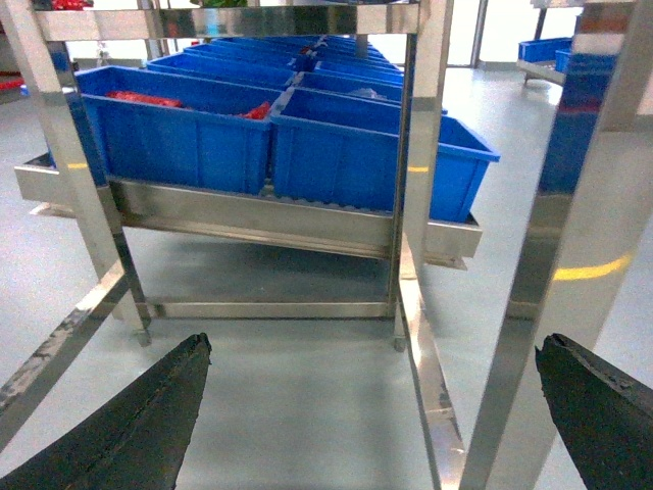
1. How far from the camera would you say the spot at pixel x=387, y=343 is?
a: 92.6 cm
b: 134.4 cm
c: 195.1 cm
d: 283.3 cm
a
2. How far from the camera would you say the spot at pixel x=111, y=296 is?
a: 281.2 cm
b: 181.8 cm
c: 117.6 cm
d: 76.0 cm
d
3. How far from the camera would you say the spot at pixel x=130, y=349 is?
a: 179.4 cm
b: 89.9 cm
b
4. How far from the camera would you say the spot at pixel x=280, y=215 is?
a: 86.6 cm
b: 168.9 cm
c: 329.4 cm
a
